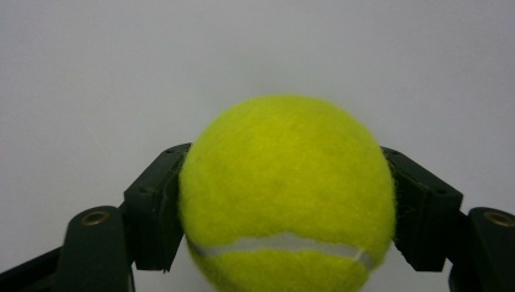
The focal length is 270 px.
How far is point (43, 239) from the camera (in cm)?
13.1
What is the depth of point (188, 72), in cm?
16.7
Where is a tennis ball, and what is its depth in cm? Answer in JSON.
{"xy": [287, 202], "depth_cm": 6.1}
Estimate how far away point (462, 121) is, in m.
0.158
